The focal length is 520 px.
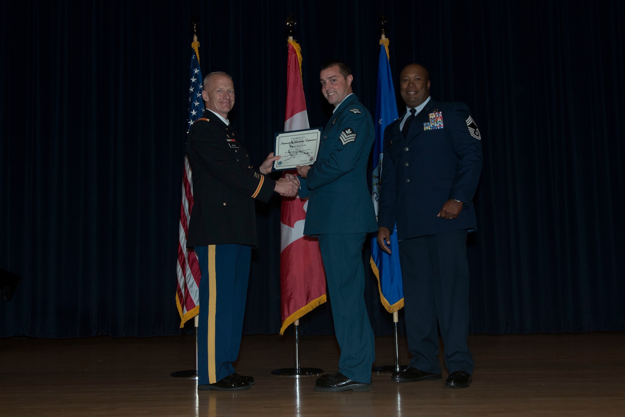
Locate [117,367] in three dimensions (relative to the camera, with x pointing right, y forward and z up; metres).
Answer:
(-1.31, 3.47, -1.07)

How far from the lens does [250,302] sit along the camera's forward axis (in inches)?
201

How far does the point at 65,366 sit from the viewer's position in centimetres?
359

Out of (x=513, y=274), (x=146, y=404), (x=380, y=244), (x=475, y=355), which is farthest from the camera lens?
(x=513, y=274)

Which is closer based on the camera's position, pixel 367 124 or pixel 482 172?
pixel 367 124

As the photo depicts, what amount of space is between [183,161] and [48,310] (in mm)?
1990

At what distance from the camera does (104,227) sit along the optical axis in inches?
207

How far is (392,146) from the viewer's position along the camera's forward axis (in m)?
3.03

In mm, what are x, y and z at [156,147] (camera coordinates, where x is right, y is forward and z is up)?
(-1609, 5309, 629)

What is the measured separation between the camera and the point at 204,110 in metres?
2.89

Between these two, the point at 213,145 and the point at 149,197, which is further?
the point at 149,197

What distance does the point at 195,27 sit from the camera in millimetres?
3883

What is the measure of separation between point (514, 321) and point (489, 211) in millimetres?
1114

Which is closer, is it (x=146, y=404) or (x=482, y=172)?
(x=146, y=404)

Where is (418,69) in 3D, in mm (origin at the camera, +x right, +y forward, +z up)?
(608, 2961, 796)

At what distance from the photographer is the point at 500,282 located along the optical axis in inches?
201

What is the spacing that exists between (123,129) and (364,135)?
11.6 feet

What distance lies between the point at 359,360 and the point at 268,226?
2.79m

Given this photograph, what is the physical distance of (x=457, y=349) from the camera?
8.64 ft

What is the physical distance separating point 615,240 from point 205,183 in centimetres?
441

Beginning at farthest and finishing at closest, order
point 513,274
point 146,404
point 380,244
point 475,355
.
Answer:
point 513,274
point 475,355
point 380,244
point 146,404

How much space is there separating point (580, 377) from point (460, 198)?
1.20 m

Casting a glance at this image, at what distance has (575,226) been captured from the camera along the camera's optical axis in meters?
5.25
